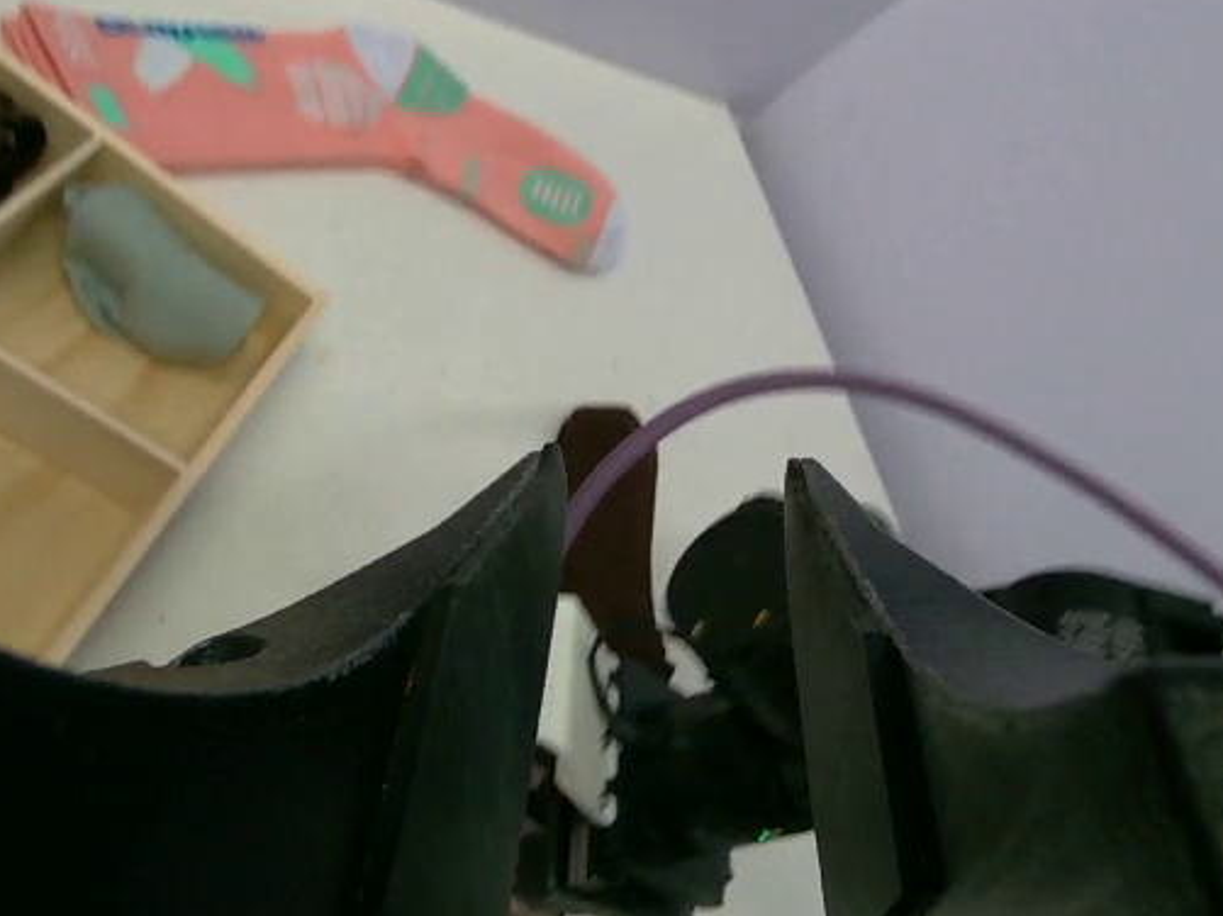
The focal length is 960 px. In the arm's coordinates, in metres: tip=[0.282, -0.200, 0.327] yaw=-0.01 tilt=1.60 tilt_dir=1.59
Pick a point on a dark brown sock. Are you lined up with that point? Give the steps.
Dark brown sock: at (607, 568)
Spot straight below the gripper: (19, 850)
Offset right in the image ≈ 0.225 m
Offset up in the image ≈ 0.195 m
Image right, in the arm's axes = (cos(yaw), sin(yaw)) = (cos(-0.01), sin(-0.01)) = (1.000, -0.010)
Image up, in the arm's axes = (-sin(yaw), cos(yaw)) = (0.010, 1.000)
Move = offset right × image right + offset up × image up = 0.225 × (1.000, -0.010) + 0.195 × (0.010, 1.000) = (0.227, 0.193) m
Target = tip + move = (0.282, -0.200) + (0.227, 0.193) = (0.509, -0.007) m
Distance to move = √(0.227² + 0.193²) = 0.298 m
Lined up (within 0.02 m)? 0.298 ≥ 0.02, so no
